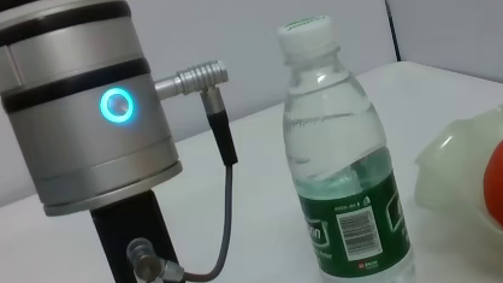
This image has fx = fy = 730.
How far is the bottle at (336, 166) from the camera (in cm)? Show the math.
Real size ~ 5.9 cm
Edges: (291, 178), (389, 153)
Size in the image = sqrt((389 - 291)**2 + (178 - 153)**2) = 101 px
Depth = focal length * real size / size in the image = 730 * 5.9 / 101 = 42.6 cm
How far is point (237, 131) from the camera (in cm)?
85.8
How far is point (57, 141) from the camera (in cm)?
26.9
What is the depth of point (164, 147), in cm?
28.8
